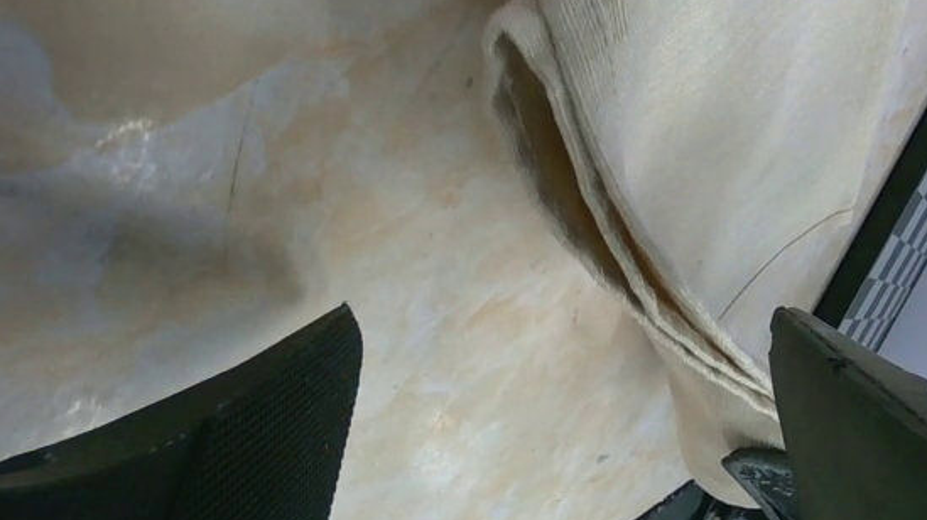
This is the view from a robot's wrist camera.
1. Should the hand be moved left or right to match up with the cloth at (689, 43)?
Right.
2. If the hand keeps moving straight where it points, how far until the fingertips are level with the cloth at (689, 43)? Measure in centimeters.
Approx. 10.3 cm.
